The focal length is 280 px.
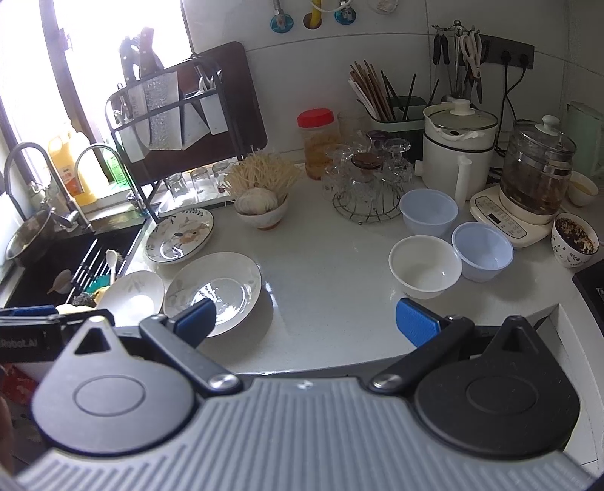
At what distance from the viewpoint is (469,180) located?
0.512m

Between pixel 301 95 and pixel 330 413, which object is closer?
pixel 330 413

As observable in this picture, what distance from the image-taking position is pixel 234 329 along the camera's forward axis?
42.1 centimetres

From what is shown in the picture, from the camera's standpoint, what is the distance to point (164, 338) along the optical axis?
0.072m

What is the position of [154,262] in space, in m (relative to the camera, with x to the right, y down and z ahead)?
(-0.349, 0.063, 0.575)

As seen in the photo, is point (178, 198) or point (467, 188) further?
point (178, 198)

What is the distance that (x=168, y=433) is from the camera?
0.120 ft

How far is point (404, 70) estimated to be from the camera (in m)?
0.618

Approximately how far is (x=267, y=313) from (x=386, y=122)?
0.496 meters

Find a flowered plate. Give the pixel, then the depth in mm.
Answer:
[180,236], 618 mm

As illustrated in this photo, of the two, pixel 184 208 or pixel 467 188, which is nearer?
pixel 467 188

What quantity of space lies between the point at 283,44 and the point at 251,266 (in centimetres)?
53.3

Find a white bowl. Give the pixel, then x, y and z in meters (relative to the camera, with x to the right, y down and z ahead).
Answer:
(425, 266), at (0.203, 0.055, 0.449)

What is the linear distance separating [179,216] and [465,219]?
66.9cm

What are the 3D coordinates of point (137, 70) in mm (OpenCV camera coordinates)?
(-366, -357, 447)

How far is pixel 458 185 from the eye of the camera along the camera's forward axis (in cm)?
49.3

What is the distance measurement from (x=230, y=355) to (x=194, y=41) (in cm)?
70.9

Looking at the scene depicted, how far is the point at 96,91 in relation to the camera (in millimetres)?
672

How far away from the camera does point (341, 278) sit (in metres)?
0.470
